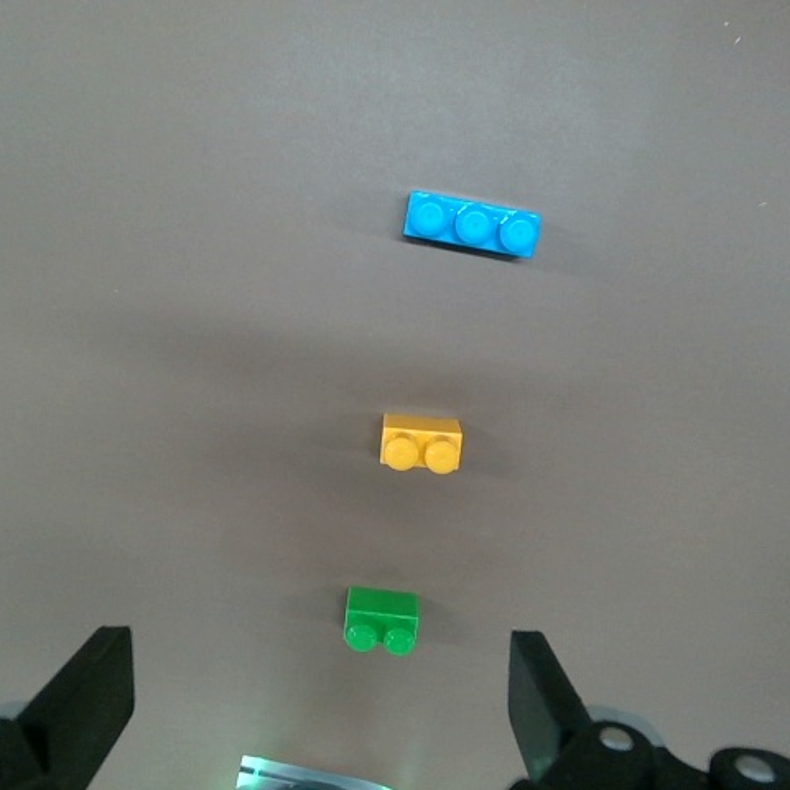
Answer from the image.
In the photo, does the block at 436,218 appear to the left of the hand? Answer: no
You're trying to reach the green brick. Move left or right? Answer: Right for the green brick.
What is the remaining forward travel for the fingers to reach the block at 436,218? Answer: Still 29.8 cm.
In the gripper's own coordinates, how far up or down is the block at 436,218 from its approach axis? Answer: Roughly 16.6 cm up.
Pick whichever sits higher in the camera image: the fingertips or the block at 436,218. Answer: In the camera image, the block at 436,218 appears higher than the fingertips.
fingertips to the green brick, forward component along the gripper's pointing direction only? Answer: Still 37.3 cm.
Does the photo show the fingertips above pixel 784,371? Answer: No.
